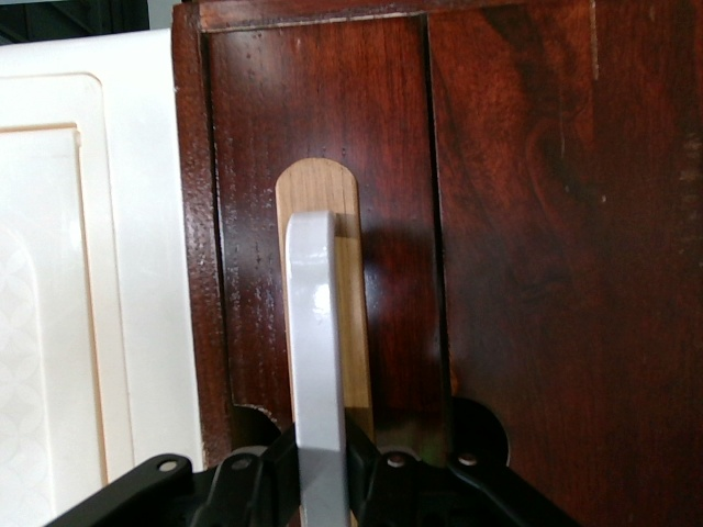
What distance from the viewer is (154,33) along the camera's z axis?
157 mm

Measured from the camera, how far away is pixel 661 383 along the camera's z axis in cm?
15.1

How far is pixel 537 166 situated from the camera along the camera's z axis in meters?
0.15

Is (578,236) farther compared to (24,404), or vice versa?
(24,404)

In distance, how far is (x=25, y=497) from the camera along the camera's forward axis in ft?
0.57

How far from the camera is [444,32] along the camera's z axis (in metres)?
0.15

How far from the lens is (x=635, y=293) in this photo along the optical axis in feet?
0.49

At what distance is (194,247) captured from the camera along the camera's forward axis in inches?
6.28

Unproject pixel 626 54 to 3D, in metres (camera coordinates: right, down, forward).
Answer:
(0.092, -0.073, 0.144)

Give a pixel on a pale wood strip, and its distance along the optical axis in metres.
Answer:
(354, 351), 0.146 metres

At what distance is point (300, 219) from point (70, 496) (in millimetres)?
152

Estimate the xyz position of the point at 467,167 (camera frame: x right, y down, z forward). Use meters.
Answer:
(0.040, -0.036, 0.150)

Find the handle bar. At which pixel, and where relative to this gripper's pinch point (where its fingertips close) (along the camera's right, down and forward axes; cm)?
(313, 362), offset (0.1, -2.6, -4.5)

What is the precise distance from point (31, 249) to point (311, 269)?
124 mm

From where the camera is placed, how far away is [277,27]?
151mm

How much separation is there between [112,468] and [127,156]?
123mm

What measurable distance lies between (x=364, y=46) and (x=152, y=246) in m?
0.11

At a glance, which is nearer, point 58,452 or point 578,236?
point 578,236
